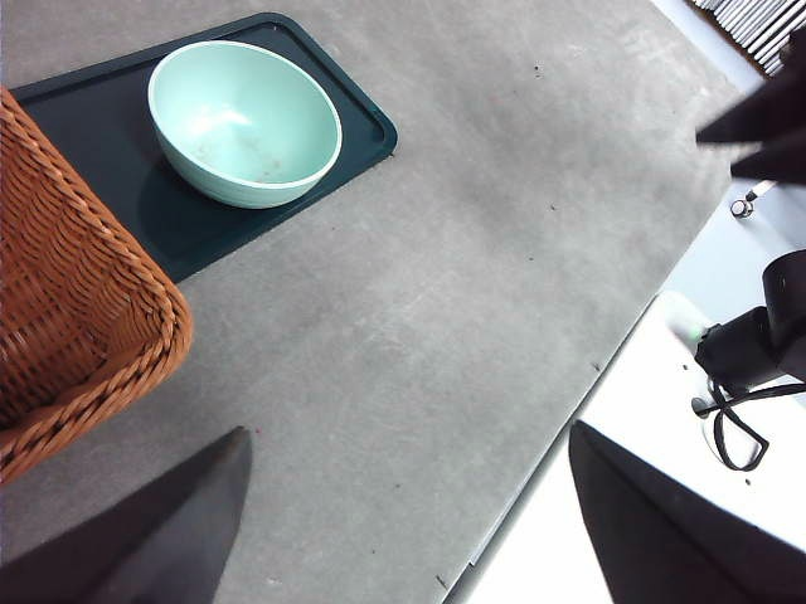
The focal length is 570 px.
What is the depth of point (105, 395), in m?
0.256
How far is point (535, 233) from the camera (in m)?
0.519
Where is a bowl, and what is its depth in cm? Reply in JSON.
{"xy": [244, 122], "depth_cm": 42.4}
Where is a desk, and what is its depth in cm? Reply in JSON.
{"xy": [442, 290], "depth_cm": 44.4}
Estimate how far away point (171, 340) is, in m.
0.279
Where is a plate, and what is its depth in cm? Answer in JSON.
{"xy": [87, 113], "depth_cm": 38.4}
